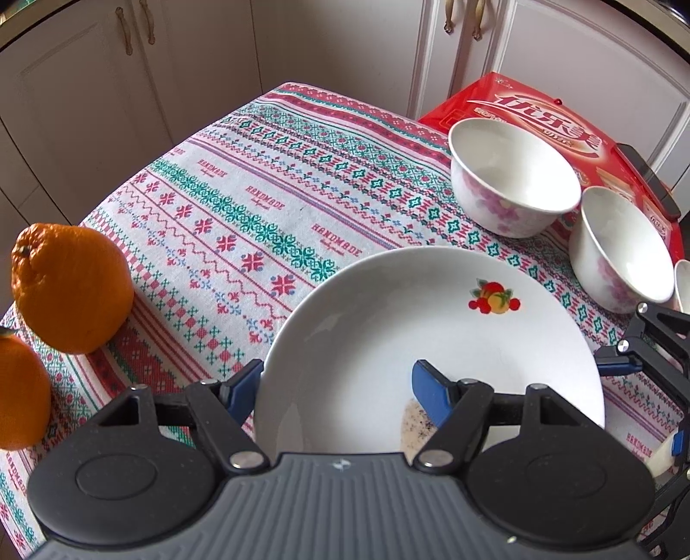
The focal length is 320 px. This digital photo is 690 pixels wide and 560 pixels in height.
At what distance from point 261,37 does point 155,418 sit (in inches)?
42.39

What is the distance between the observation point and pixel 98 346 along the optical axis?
15.9 cm

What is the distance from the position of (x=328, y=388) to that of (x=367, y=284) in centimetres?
5.5

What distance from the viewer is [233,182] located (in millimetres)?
247

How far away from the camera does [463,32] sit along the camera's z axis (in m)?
0.47

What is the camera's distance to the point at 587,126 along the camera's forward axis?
37.7 cm

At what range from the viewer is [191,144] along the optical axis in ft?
0.91

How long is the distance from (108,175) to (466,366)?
2.948 feet

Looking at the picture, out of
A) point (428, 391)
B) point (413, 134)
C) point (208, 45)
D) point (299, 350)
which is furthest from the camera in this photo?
point (208, 45)

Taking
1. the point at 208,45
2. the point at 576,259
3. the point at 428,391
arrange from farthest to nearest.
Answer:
the point at 208,45, the point at 576,259, the point at 428,391

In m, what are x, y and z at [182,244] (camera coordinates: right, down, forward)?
(-0.117, -0.034, 0.215)

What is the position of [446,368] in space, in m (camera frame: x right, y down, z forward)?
(0.054, 0.041, 0.157)

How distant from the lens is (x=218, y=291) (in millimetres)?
196

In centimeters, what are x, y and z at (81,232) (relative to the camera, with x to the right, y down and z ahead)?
(-14.6, -3.2, 13.5)

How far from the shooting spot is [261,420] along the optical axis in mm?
121

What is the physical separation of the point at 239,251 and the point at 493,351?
6.83 inches

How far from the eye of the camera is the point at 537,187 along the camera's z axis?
22.7 centimetres

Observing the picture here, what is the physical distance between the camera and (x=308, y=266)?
207mm

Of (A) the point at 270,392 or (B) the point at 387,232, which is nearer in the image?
(A) the point at 270,392

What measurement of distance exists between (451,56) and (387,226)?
0.59 m

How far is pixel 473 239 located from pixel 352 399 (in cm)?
14.9

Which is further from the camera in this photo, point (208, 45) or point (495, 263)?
point (208, 45)
